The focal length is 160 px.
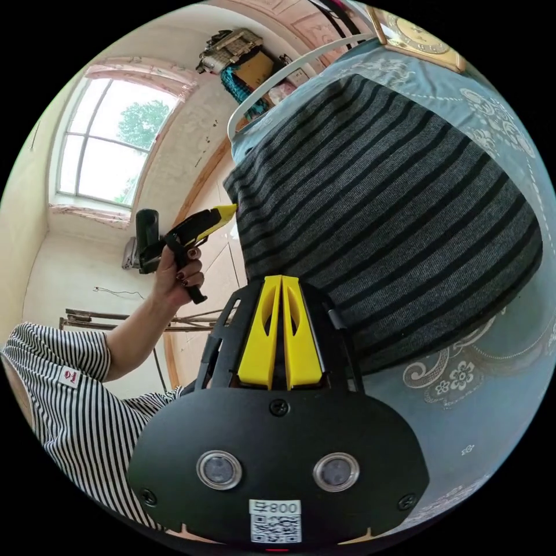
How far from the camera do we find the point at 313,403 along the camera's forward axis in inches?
1.77

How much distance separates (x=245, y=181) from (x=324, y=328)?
21.8cm

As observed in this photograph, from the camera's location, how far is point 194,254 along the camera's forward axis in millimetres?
216

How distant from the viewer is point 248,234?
0.19 meters

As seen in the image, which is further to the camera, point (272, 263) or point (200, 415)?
point (272, 263)

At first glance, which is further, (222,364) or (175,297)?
(175,297)

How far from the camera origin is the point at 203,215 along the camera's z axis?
0.643 ft

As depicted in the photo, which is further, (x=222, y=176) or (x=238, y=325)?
(x=222, y=176)

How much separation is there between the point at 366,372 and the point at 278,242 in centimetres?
15.1

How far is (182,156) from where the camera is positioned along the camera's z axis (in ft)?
4.97

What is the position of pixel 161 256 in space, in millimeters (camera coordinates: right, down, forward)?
(-166, -37, 192)

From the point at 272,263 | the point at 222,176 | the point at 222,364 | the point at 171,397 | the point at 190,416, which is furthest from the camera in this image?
the point at 222,176

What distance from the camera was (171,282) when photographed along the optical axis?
0.21m

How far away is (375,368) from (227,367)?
11.3 cm

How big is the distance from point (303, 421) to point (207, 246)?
5.620 feet

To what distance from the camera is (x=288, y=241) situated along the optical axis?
0.17 metres

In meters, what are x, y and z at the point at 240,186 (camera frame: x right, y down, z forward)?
(-0.055, -0.136, 0.202)

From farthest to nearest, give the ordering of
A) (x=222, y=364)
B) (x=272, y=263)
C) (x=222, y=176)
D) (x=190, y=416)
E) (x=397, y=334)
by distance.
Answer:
(x=222, y=176)
(x=272, y=263)
(x=397, y=334)
(x=222, y=364)
(x=190, y=416)

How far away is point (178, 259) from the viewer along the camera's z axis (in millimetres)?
206

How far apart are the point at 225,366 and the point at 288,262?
0.12 metres

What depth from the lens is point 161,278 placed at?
20.3 centimetres

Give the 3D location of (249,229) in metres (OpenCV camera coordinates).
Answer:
(-0.037, -0.066, 0.191)
